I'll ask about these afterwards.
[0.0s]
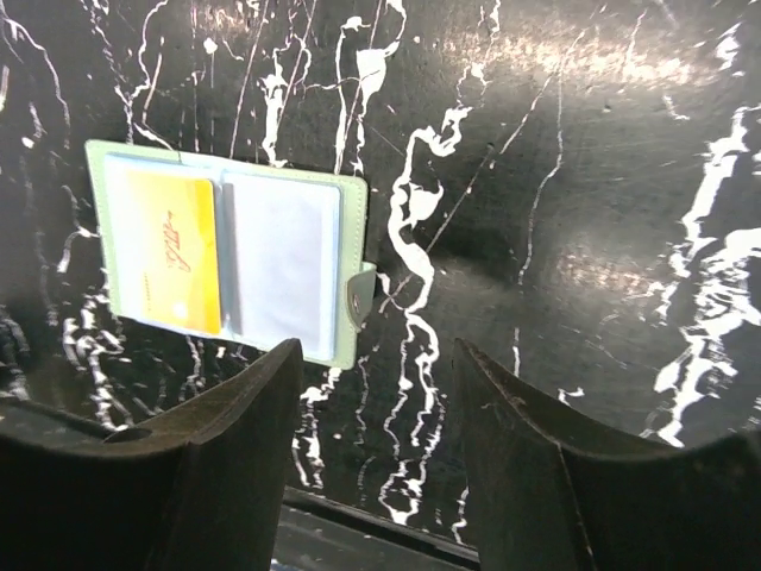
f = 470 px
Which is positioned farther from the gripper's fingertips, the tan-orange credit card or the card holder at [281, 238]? the tan-orange credit card
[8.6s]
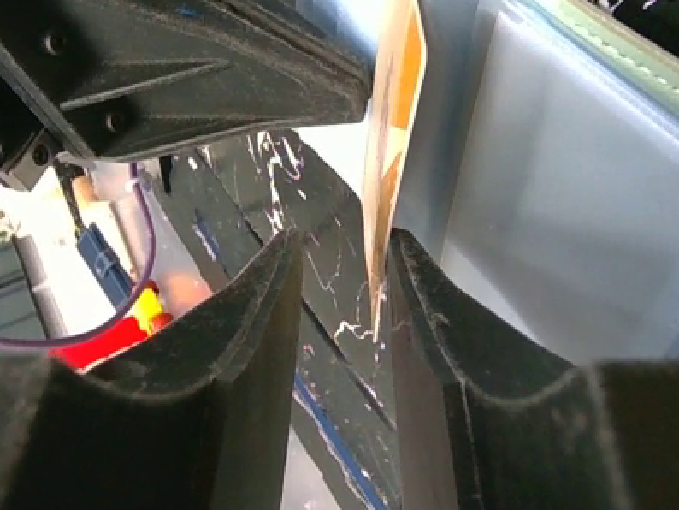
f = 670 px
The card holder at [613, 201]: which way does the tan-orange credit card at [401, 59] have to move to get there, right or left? right
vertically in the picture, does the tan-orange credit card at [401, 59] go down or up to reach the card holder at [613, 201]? down
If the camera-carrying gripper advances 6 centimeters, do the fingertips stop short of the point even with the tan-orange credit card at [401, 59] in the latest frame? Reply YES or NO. NO
